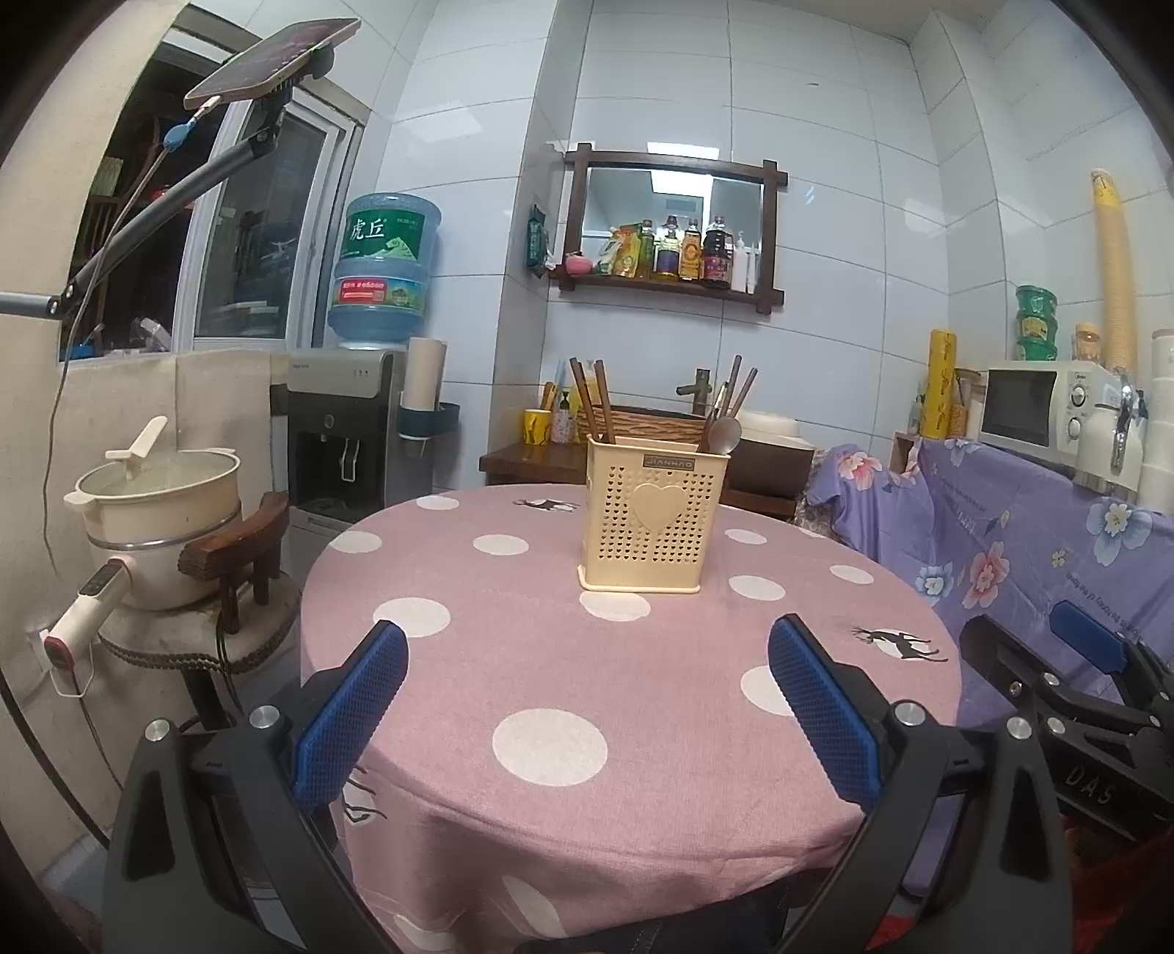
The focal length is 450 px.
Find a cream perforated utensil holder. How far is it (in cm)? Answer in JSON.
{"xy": [654, 494], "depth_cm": 44.2}
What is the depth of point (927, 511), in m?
0.95
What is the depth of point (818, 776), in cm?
21.6
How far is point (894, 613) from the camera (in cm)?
44.3
